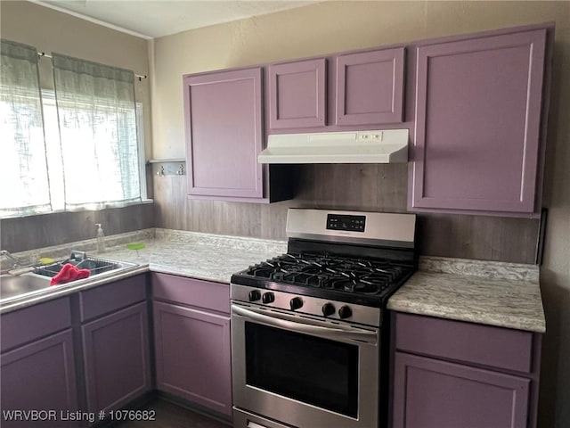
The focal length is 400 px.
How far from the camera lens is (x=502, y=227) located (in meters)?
2.04

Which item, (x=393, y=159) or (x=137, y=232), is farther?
(x=137, y=232)

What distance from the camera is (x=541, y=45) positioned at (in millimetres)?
1630

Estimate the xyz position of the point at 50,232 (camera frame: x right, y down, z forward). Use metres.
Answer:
(-1.50, 0.12, 2.55)

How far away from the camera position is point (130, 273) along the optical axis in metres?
2.32

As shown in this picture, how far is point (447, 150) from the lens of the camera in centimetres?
186

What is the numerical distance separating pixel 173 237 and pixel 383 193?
1.73m

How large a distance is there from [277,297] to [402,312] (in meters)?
0.58

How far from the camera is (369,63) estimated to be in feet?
6.45

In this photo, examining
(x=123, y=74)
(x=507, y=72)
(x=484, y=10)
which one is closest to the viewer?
(x=507, y=72)

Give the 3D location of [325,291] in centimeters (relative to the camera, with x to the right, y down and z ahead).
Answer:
(18, 35, 181)

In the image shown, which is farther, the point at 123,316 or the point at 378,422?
the point at 123,316

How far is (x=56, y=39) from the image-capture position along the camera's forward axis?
8.28 feet

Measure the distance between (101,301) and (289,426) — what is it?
1195 mm

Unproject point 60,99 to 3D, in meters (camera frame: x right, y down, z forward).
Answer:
(-1.42, -0.72, 2.52)

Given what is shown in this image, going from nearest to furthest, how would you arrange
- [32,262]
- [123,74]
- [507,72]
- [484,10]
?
[507,72] → [484,10] → [32,262] → [123,74]

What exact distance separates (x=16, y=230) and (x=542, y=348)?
9.70 ft

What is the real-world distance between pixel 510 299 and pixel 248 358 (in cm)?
128

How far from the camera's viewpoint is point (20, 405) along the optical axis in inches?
71.8

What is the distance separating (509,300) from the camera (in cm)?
170

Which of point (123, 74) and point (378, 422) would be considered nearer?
point (378, 422)

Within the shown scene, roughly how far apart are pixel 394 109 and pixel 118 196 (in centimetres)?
205

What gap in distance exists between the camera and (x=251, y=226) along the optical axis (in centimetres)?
280
